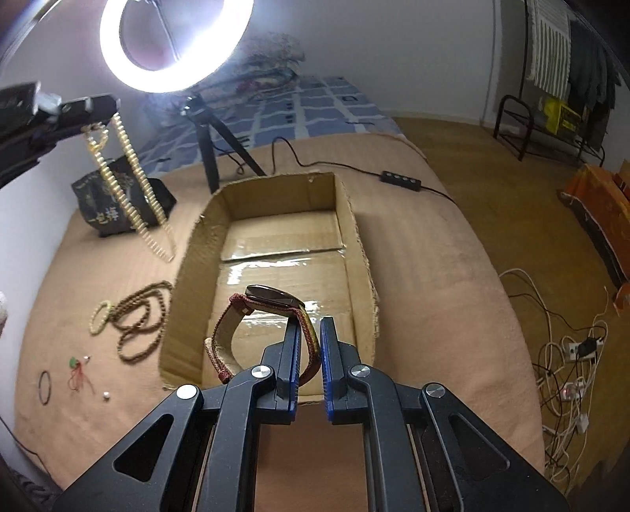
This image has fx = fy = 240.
Q: closer to camera: the box at 360,256 or the spot at pixel 469,199?
A: Should be the box at 360,256.
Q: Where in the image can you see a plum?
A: I can't answer that: there isn't a plum in the photo.
Q: Which of the spot at pixel 236,382 and the spot at pixel 278,444 is at the front, depth-wise?
A: Going with the spot at pixel 236,382.
